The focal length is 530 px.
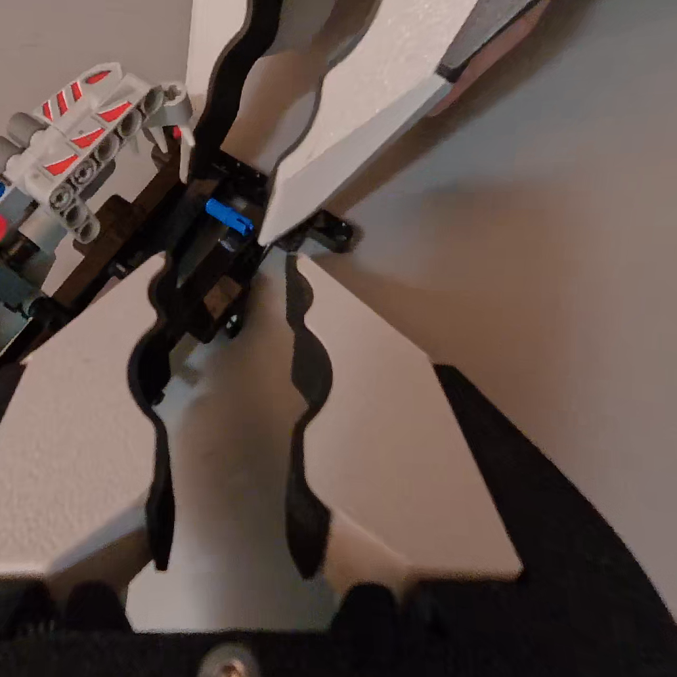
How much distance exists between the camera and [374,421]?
8.7 cm

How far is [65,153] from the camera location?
109 mm

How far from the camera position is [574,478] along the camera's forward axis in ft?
0.534

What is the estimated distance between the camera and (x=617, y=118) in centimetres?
18.5

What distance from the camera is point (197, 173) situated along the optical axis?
6.03 inches

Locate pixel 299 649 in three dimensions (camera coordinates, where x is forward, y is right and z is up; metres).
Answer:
(0.053, -0.005, -0.030)

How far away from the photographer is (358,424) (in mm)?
86

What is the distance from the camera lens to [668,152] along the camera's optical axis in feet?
0.599

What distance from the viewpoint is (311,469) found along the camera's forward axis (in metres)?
0.077

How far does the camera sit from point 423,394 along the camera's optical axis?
0.310 ft

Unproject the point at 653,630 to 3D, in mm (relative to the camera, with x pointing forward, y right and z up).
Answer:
(67, 32, -32)
